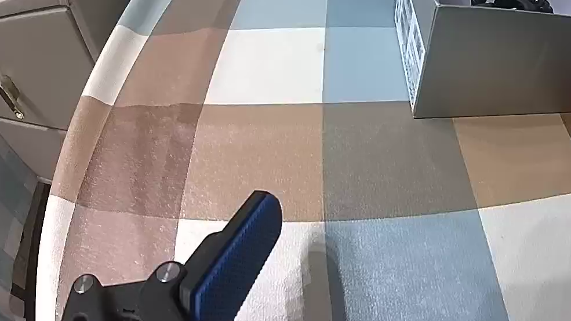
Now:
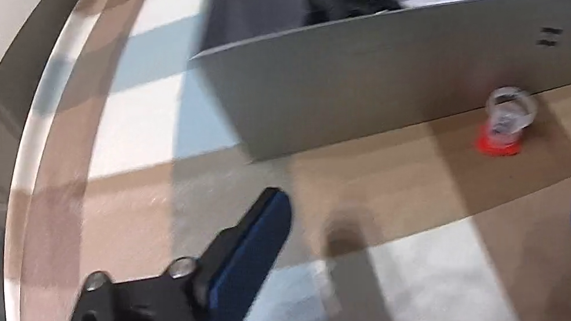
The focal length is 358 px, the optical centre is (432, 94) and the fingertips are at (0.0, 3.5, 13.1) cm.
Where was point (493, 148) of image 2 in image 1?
out of view
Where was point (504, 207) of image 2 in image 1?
out of view
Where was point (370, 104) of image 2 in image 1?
[531, 86]
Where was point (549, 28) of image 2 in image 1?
out of view
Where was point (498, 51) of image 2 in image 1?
out of view
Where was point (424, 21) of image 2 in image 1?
out of view
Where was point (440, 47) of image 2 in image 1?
out of view
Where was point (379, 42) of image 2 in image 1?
[551, 37]
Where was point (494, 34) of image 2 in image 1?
out of view
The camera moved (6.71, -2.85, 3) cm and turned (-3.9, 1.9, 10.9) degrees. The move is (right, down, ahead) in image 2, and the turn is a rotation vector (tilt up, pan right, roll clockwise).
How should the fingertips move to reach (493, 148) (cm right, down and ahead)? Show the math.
Match in image 1: out of view, so can't triangulate
Depth ~ 15.7 cm
Right of the camera = (x - centre x) * depth / focal length = (493 - 432) * 15.7 / 358 = 2.7 cm
Down from the camera = (y - centre y) * depth / focal length = (148 - 94) * 15.7 / 358 = 2.4 cm
Offset = (right, down, depth) - fingertips = (2.7, 2.4, 15.7) - (0.0, 3.5, 13.1) = (2.7, -1.1, 2.6) cm
Between the fingers? no
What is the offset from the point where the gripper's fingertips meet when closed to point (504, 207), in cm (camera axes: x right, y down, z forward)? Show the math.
Match in image 1: out of view, so can't triangulate
Depth ~ 14.0 cm
Right of the camera ~ 2.9 cm
Down from the camera ~ 4.6 cm
Offset = (right, down, depth) - fingertips = (2.9, 4.6, 14.0) - (0.0, 3.5, 13.1) = (2.9, 1.1, 0.9) cm
Between the fingers? maybe
